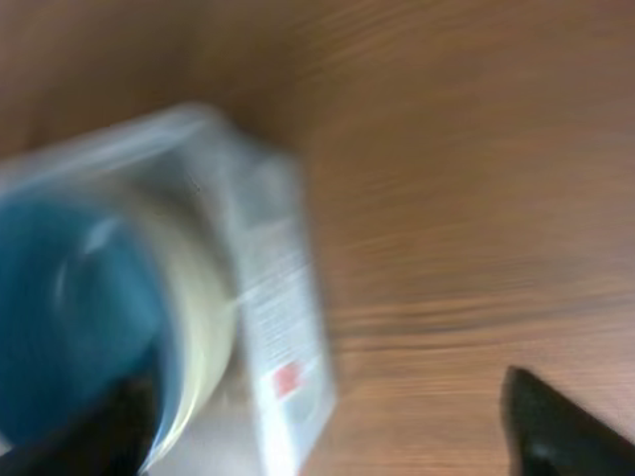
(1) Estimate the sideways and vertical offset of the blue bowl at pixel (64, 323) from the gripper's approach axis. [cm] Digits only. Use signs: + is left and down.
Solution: (18.4, 11.4)
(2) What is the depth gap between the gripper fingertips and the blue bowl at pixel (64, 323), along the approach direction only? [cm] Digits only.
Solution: 18.1
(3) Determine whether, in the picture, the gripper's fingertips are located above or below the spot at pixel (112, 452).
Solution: above
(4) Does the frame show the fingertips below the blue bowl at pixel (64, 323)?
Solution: yes
